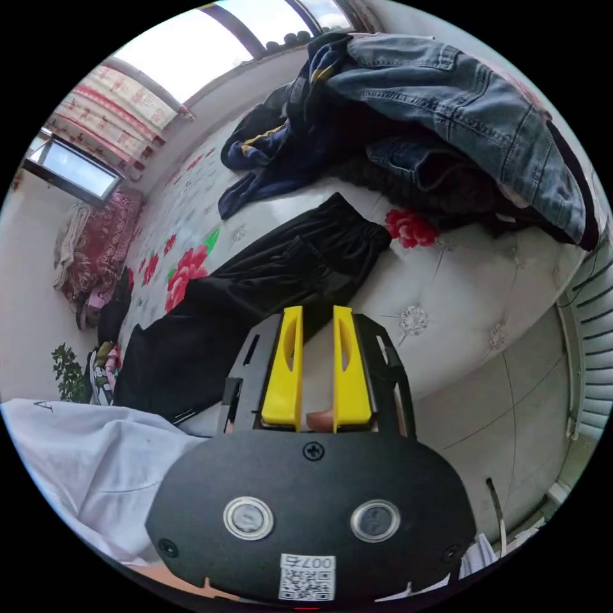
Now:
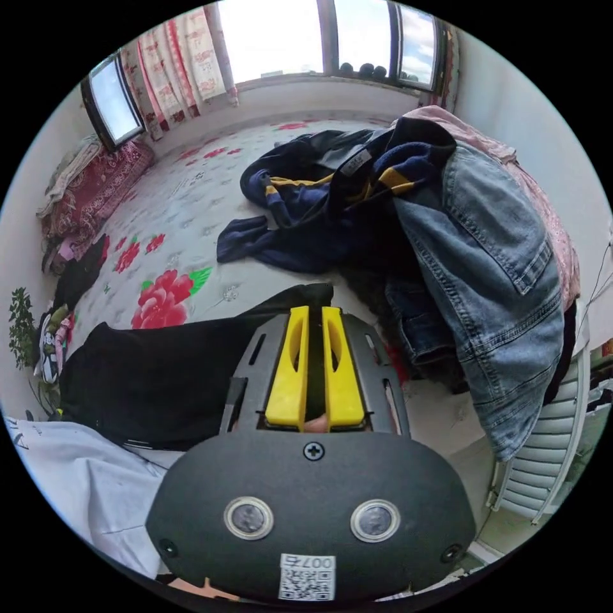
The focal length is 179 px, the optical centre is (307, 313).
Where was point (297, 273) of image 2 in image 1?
[292, 192]
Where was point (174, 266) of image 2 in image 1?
[189, 247]
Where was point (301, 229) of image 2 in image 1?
[279, 156]
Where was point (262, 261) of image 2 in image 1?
[259, 199]
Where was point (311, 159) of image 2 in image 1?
[274, 118]
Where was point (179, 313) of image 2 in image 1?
[202, 273]
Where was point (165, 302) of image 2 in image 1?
[189, 274]
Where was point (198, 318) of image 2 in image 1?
[218, 266]
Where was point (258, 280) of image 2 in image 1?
[260, 212]
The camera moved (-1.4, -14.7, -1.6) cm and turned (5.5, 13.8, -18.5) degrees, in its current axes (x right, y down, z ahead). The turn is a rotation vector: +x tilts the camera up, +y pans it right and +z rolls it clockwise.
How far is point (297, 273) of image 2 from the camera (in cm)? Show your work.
In image 1: (292, 192)
Lens distortion: too large to triangulate
Depth ≈ 34.5 cm
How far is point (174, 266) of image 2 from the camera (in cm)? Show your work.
In image 1: (189, 247)
Lens distortion: too large to triangulate
Depth ≈ 38.5 cm
